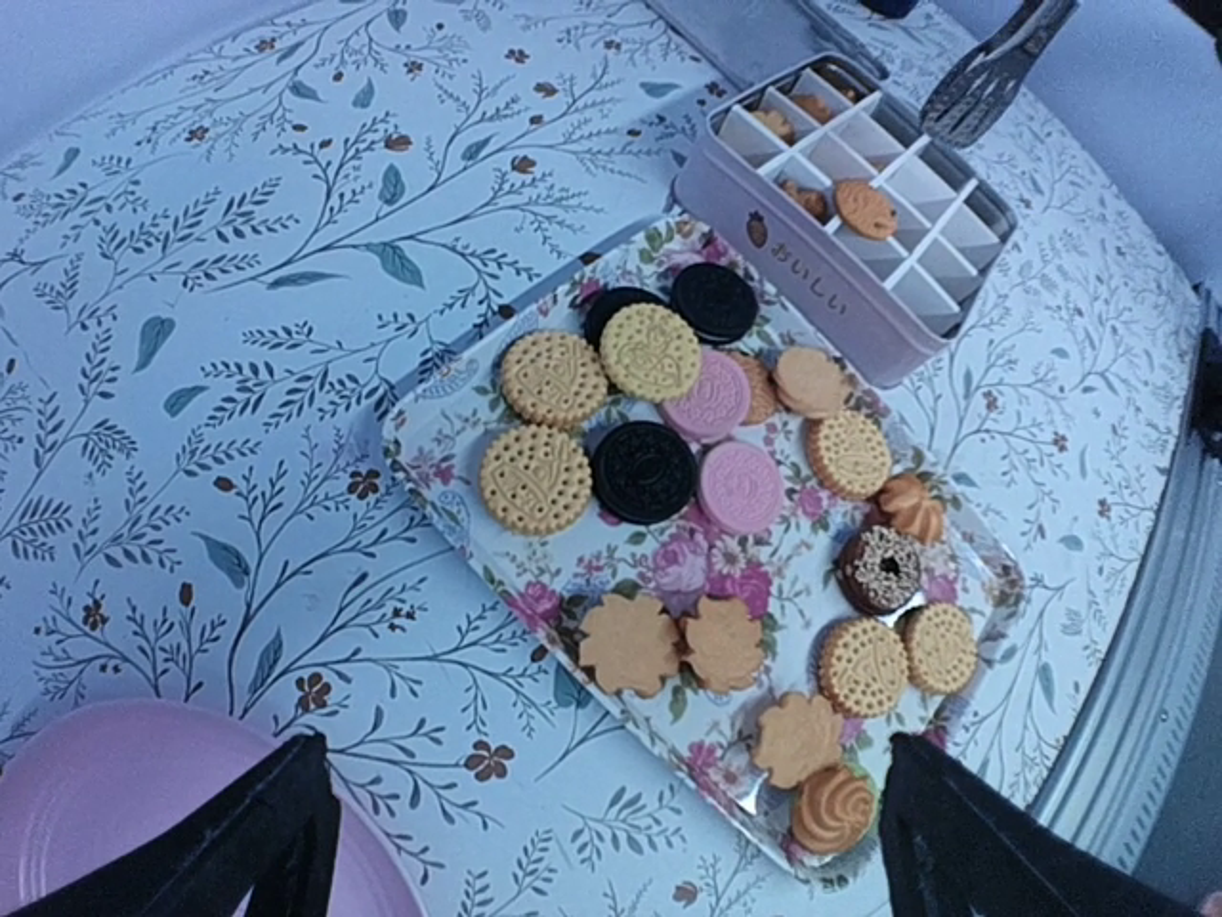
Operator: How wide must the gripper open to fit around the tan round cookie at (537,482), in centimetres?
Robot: 4.6cm
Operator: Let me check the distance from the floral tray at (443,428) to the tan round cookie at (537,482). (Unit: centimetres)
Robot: 4.9cm
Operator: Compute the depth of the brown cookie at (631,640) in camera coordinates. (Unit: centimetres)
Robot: 25.1cm
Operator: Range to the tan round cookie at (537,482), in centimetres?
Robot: 26.8cm
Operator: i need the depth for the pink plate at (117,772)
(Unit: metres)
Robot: 0.184m
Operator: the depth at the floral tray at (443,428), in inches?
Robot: 10.9in
